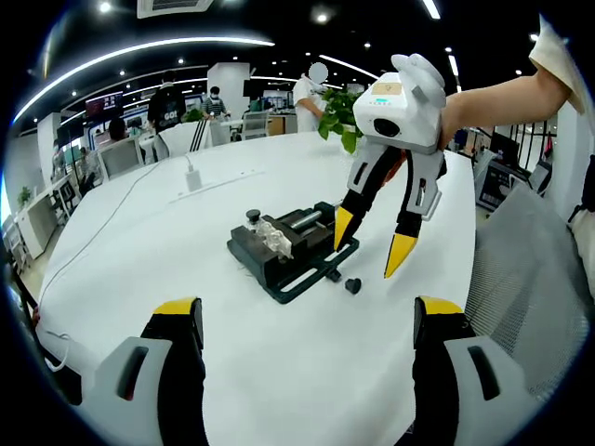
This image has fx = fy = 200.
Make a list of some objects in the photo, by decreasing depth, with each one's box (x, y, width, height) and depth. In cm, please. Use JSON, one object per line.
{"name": "computer monitor", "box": [243, 80, 21, 18], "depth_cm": 330.9}
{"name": "grey mesh chair", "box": [240, 112, 29, 28], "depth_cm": 290.1}
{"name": "green potted plant", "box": [182, 109, 22, 14], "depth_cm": 237.1}
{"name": "green potted plant", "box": [318, 88, 45, 66], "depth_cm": 70.0}
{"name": "white power adapter", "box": [185, 164, 18, 29], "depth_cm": 43.9}
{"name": "small black knob", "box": [245, 209, 15, 14], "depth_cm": 23.4}
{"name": "small black knob", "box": [325, 269, 16, 13], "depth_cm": 22.3}
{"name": "crumpled clear plastic", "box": [252, 219, 41, 40], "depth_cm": 22.2}
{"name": "small black knob", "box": [345, 278, 17, 17], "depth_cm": 20.6}
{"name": "small black knob", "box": [374, 118, 26, 20], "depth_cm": 13.8}

